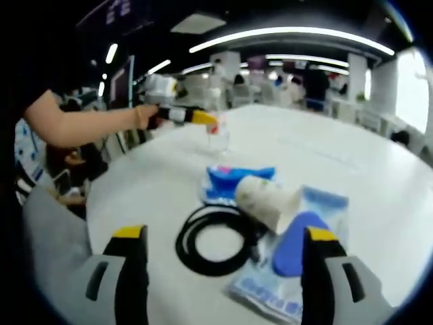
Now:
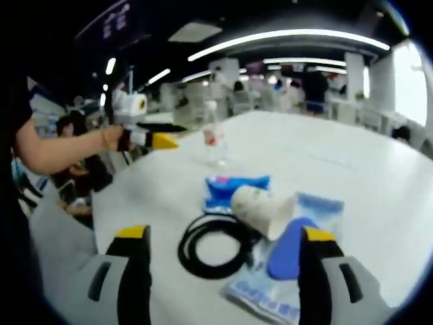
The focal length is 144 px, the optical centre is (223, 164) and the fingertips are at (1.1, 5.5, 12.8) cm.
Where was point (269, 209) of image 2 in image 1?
[278, 201]
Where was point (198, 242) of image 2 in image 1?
[198, 235]
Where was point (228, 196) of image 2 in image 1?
[231, 186]
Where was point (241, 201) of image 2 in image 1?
[246, 192]
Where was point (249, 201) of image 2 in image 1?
[256, 192]
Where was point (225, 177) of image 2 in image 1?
[228, 167]
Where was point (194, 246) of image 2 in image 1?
[194, 240]
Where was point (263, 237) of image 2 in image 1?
[268, 231]
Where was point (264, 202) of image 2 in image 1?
[272, 193]
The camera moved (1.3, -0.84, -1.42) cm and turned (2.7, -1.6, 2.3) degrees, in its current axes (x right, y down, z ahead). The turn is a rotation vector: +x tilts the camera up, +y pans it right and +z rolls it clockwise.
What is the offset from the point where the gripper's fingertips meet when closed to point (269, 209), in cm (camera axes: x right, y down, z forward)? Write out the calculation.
Match in image 1: (278, 201)
Lens distortion: small
With the camera's turn undone = (278, 201) rotated by (-2.7, 1.6, -2.3) degrees = (285, 206)
Shift in x = 285 - 269 = 16 px
Pixels from centre = 285 - 223 = 62 px
Depth = (focal length · move right - pixels from centre · move ahead) / shift = (144 · 1.3 - 62 · (-1.42)) / 16 = (187.2 - (-88.04)) / 16 = 275.24 / 16 = 17.2 cm
Right of the camera ≈ 6.0 cm
Down from the camera ≈ 5.8 cm
Offset = (right, down, depth) - fingertips = (6.0, 5.8, 17.2) - (1.1, 5.5, 12.8) = (4.9, 0.3, 4.4) cm
Between the fingers? no
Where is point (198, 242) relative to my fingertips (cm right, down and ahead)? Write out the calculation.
Match in image 1: (198, 235)
Lens distortion: too large to triangulate
Depth ≈ 20.4 cm
Right of the camera ≈ -3.9 cm
Down from the camera ≈ 12.4 cm
Offset = (right, down, depth) - fingertips = (-3.9, 12.4, 20.4) - (1.1, 5.5, 12.8) = (-5.0, 6.9, 7.6) cm
Between the fingers? no
